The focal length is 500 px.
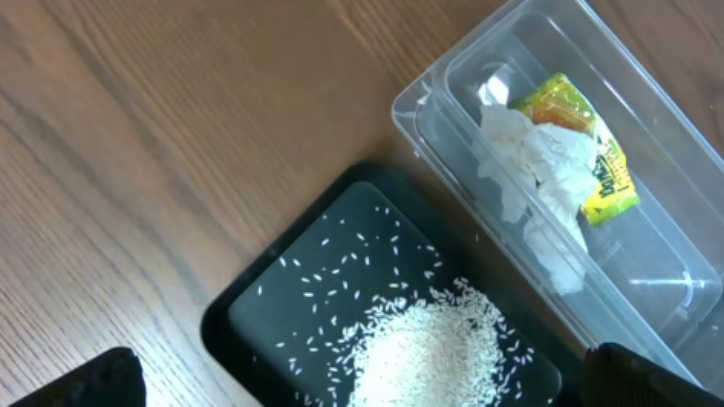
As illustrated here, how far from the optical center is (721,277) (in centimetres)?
44.4

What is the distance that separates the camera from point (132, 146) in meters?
0.393

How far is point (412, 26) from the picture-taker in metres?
0.441

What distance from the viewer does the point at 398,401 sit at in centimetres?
40.0

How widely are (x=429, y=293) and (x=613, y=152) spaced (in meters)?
0.189

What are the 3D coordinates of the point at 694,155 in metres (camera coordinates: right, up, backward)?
(0.272, 0.040, -0.405)

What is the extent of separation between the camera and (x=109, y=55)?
1.308ft

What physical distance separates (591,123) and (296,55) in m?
0.250

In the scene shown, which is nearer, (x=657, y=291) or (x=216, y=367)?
(x=216, y=367)

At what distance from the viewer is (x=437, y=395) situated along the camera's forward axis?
0.404 metres

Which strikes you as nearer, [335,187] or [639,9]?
[335,187]

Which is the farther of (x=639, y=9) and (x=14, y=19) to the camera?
(x=639, y=9)

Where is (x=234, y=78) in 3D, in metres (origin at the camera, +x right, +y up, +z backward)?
(-0.106, 0.104, -0.412)

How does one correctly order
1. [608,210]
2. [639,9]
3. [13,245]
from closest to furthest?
[13,245] → [608,210] → [639,9]

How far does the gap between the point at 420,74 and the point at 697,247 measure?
29.7 cm

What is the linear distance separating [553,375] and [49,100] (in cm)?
46.9

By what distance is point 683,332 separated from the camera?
0.437 m

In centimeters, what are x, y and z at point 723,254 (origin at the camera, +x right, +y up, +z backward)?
(32.0, -4.5, -43.7)

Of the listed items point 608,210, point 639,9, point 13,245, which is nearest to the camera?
point 13,245

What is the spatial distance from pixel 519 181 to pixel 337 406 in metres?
0.227

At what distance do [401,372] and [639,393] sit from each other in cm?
34.0

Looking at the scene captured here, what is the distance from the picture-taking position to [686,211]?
447mm

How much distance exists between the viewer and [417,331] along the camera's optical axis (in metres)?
0.408
